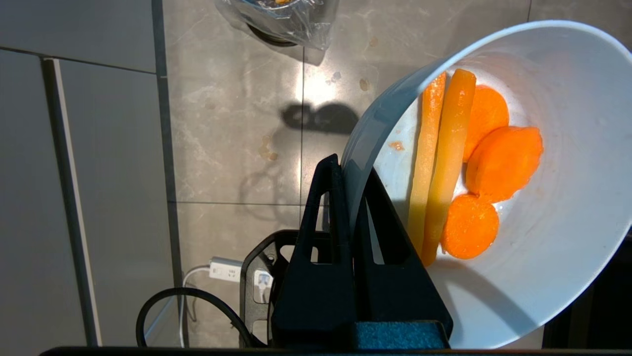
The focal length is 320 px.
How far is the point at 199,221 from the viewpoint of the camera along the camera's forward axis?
970 mm

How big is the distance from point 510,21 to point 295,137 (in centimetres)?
66.2

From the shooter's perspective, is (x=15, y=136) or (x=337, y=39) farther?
(x=337, y=39)

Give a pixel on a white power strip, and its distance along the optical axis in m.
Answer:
(232, 271), 0.980 m

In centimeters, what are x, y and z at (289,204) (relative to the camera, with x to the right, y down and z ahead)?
(-8.1, 6.6, 96.3)

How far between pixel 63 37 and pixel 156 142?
32.9 centimetres

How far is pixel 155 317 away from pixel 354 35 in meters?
0.888

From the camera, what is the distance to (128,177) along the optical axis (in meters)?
0.665

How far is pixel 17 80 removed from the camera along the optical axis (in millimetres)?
403

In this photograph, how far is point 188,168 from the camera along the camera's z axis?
3.049 ft

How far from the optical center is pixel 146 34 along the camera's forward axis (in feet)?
2.331

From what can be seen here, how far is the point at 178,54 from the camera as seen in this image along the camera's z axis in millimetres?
849

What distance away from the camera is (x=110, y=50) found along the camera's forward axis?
58.5 cm

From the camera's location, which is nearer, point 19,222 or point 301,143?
point 19,222

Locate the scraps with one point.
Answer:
(501, 163)

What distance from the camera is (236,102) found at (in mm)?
886

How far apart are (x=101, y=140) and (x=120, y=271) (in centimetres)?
26.6

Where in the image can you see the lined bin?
[284, 20]

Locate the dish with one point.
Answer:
(553, 277)

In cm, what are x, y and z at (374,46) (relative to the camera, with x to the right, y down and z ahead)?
(15.4, -36.5, 85.8)

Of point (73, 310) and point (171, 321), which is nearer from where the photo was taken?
point (73, 310)
